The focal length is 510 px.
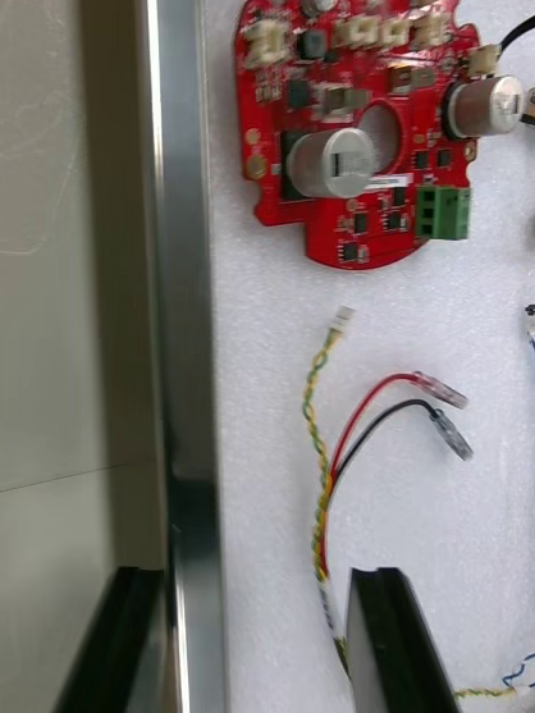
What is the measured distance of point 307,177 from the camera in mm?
124

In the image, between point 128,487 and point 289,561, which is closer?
point 128,487

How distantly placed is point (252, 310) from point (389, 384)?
0.063m

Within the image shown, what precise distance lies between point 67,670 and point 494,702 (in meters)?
0.215

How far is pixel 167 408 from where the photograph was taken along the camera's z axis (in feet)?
0.387

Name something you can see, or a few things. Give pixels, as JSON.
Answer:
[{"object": "board", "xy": [356, 94]}]

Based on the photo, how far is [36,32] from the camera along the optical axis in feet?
0.356

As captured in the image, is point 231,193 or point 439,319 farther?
point 439,319

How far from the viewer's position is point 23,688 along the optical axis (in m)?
0.128

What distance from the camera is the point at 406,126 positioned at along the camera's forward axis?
0.492 feet

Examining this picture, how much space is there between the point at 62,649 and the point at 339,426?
102 millimetres

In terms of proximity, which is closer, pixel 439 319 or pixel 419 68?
pixel 419 68

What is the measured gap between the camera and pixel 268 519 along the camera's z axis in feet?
0.528

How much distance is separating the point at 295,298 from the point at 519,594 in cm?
19.7

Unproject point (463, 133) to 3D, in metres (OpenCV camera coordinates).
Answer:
(0.062, -0.070, 0.157)

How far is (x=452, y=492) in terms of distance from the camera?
0.209 m

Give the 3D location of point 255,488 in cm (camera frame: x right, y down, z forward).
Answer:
(-0.4, 4.0, 15.7)

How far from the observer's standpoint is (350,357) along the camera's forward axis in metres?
0.170
